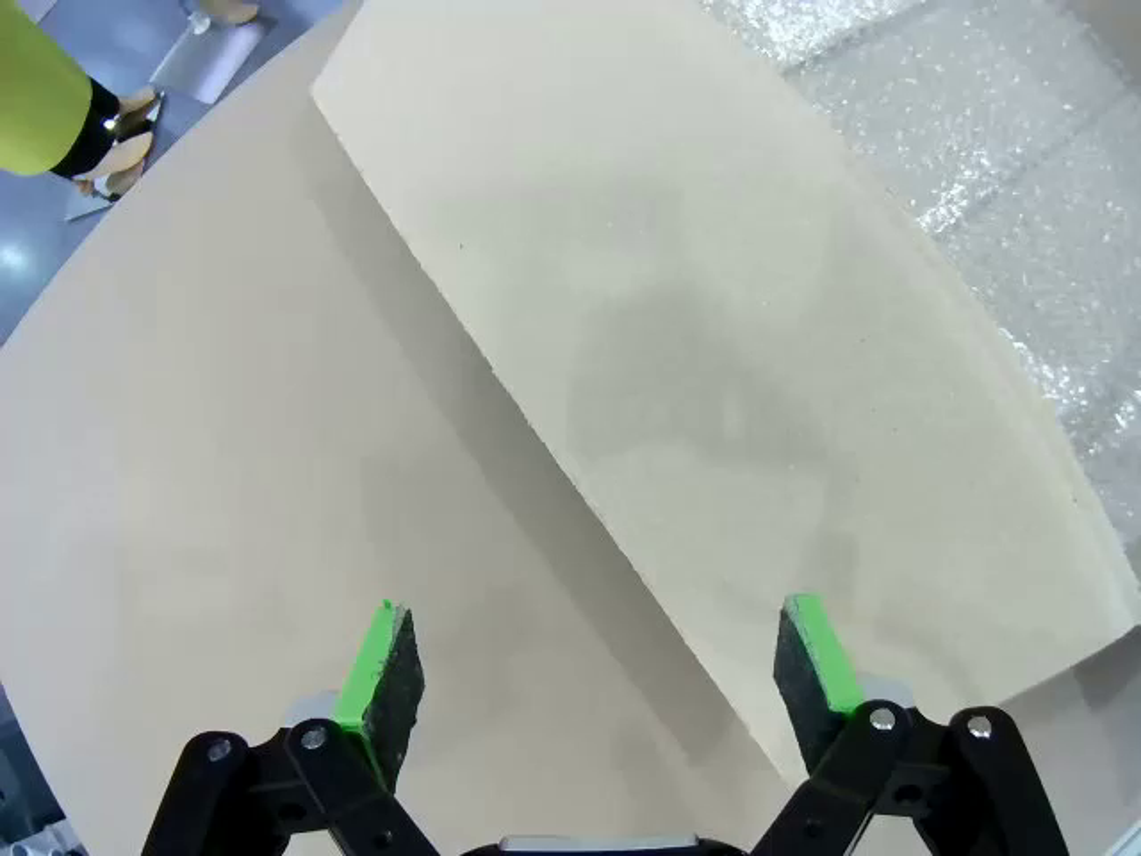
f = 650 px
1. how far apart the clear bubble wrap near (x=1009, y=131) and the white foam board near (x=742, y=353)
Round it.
8 in
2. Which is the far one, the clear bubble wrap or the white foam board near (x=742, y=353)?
the clear bubble wrap
